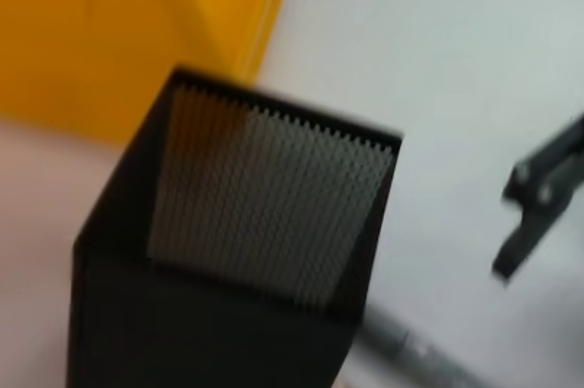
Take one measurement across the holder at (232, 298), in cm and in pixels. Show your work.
True size ≈ 7.2 cm
Edges: (76, 243), (363, 306)
Apparent size = √((363 − 76)² + (306 − 243)²) = 294 px
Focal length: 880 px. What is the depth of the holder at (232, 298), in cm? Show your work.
Distance = focal length × true size / apparent size = 880 × 7.2 / 294 = 21.6 cm
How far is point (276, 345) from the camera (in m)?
0.232
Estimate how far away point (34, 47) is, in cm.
33.3
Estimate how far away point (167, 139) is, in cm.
27.5
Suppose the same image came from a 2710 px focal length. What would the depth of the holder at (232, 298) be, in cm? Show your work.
Distance = focal length × true size / apparent size = 2710 × 7.2 / 294 = 66.4 cm
